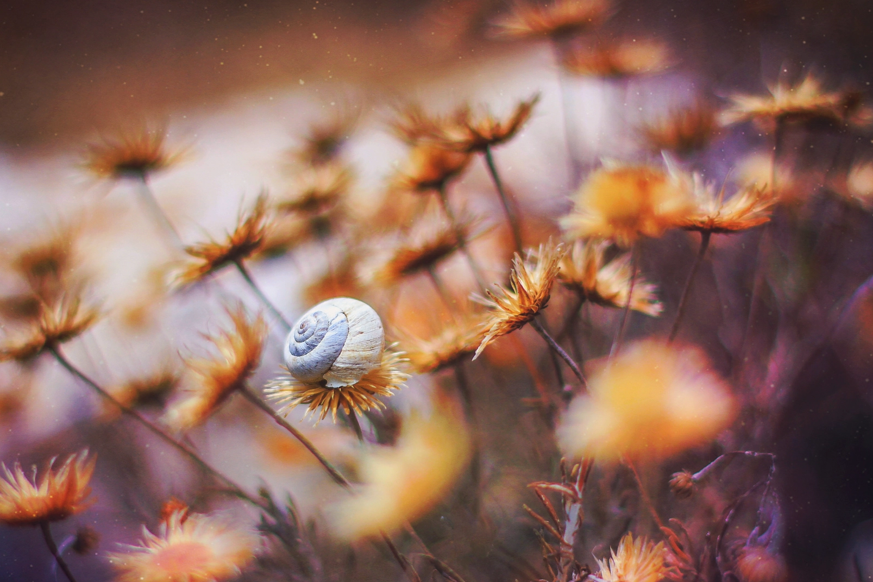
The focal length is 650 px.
**Teleop here, how wide is the snail shell seen at (334,342) so I can set the jaws? Reply in plain English.**
The width of the snail shell seen at (334,342) is 1.3 cm.

**Along whichever side is longest, how long is the out-of-focus flower seen at (647,405)? Reply in plain English.**
The overall length of the out-of-focus flower seen at (647,405) works out to 2.3 cm.

**Estimate the camera's range to the curved stem seen at (689,286). Reply in plain English.**
The camera is separated from the curved stem seen at (689,286) by 9.4 cm.

**Kindly provide the distance between the thin flower stem seen at (150,426) and the out-of-focus flower seen at (647,405). Reply in plain English.**
From the thin flower stem seen at (150,426) to the out-of-focus flower seen at (647,405) it is 7.0 cm.

**Range to the thin flower stem seen at (150,426)? Reply in plain English.**
The thin flower stem seen at (150,426) lies at roughly 9.2 cm from the camera.

